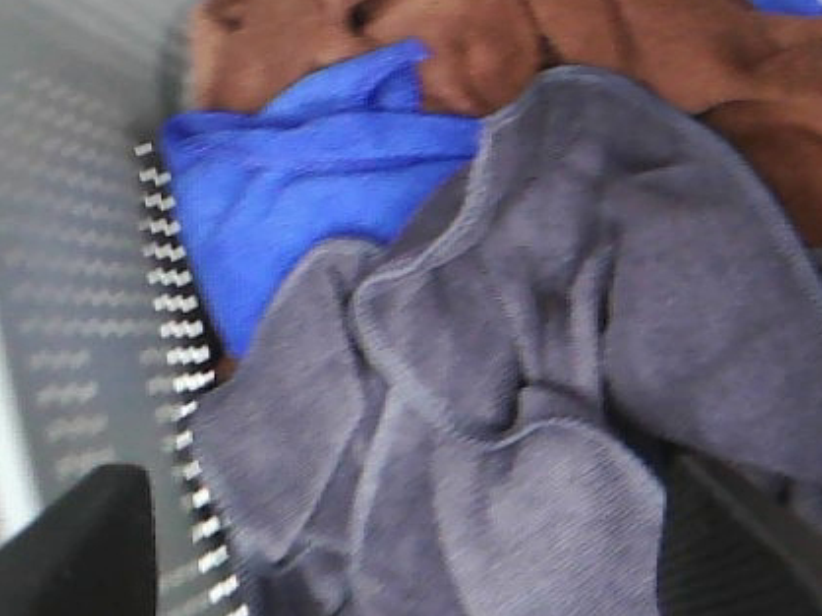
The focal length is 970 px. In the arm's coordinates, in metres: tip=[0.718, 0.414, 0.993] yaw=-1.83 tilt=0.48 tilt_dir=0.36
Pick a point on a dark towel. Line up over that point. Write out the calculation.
Dark towel: at (567, 435)
Spot straight below the gripper: (559, 400)
Gap right in the image ≈ 0.004 m
Gap up in the image ≈ -0.009 m
Image right, in the arm's axes = (cos(yaw), sin(yaw)) = (cos(-1.83), sin(-1.83)) = (-0.256, -0.967)
Image up, in the arm's axes = (-sin(yaw), cos(yaw)) = (0.967, -0.256)
Move = gap right * image right + gap up * image up = 0.004 * (-0.256, -0.967) + (-0.009) * (0.967, -0.256) = (-0.010, -0.002) m
Goal = tip + move = (0.718, 0.414) + (-0.010, -0.002) = (0.708, 0.412) m
Length of the move = sqrt((-0.010)^2 + (-0.002)^2) = 0.010 m
Lined up to begin with (within 0.02 m)? 0.010 < 0.02, so yes
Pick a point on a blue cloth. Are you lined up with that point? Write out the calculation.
Blue cloth: at (307, 182)
Spot straight below the gripper: (559, 400)
Gap right in the image ≈ -0.089 m
Gap up in the image ≈ 0.070 m
Image right, in the arm's axes = (cos(yaw), sin(yaw)) = (cos(-1.83), sin(-1.83)) = (-0.256, -0.967)
Image up, in the arm's axes = (-sin(yaw), cos(yaw)) = (0.967, -0.256)
Move = gap right * image right + gap up * image up = -0.089 * (-0.256, -0.967) + 0.070 * (0.967, -0.256) = (0.090, 0.068) m
Goal = tip + move = (0.718, 0.414) + (0.090, 0.068) = (0.808, 0.482) m
Length of the move = sqrt(0.090^2 + 0.068^2) = 0.113 m
Lined up (within 0.02 m)? 0.113 >= 0.02, so no
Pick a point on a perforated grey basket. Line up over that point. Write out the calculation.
Perforated grey basket: at (34, 144)
Spot straight below the gripper: (559, 400)
Gap right in the image ≈ -0.164 m
Gap up in the image ≈ 0.076 m
Image right, in the arm's axes = (cos(yaw), sin(yaw)) = (cos(-1.83), sin(-1.83)) = (-0.256, -0.967)
Image up, in the arm's axes = (-sin(yaw), cos(yaw)) = (0.967, -0.256)
Move = gap right * image right + gap up * image up = -0.164 * (-0.256, -0.967) + 0.076 * (0.967, -0.256) = (0.115, 0.139) m
Goal = tip + move = (0.718, 0.414) + (0.115, 0.139) = (0.833, 0.553) m
Length of the move = sqrt(0.115^2 + 0.139^2) = 0.180 m
Lined up to begin with (within 0.02 m)? 0.180 >= 0.02, so no
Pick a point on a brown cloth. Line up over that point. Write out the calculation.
Brown cloth: at (567, 4)
Spot straight below the gripper: (559, 400)
Gap right in the image ≈ -0.003 m
Gap up in the image ≈ 0.129 m
Image right, in the arm's axes = (cos(yaw), sin(yaw)) = (cos(-1.83), sin(-1.83)) = (-0.256, -0.967)
Image up, in the arm's axes = (-sin(yaw), cos(yaw)) = (0.967, -0.256)
Move = gap right * image right + gap up * image up = -0.003 * (-0.256, -0.967) + 0.129 * (0.967, -0.256) = (0.126, -0.030) m
Goal = tip + move = (0.718, 0.414) + (0.126, -0.030) = (0.844, 0.384) m
Length of the move = sqrt(0.126^2 + (-0.030)^2) = 0.130 m
Lined up to begin with (within 0.02 m)? 0.130 >= 0.02, so no
